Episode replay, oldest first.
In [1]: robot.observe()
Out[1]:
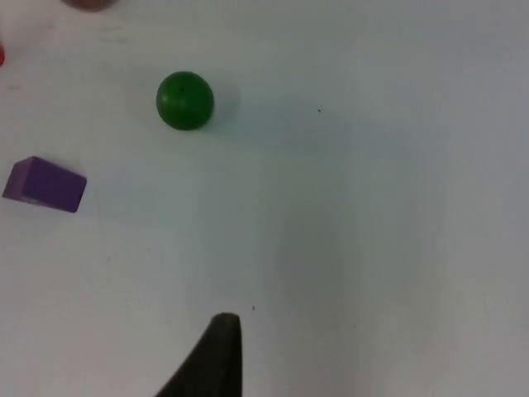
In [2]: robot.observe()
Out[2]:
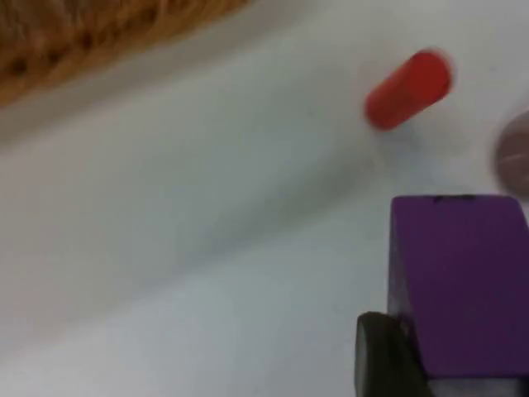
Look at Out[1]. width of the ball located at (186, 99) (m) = 0.044
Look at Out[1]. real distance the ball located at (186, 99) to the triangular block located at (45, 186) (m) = 0.120
